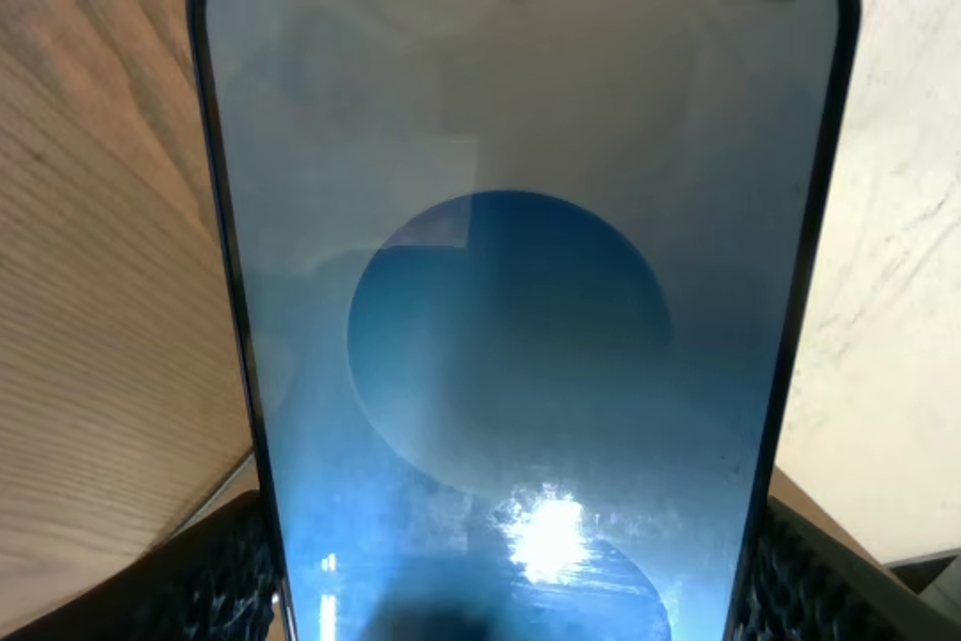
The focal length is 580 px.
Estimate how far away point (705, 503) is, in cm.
8.1
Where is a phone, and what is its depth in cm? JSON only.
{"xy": [520, 175], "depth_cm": 6.6}
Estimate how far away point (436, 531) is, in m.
0.083
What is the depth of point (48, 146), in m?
0.171
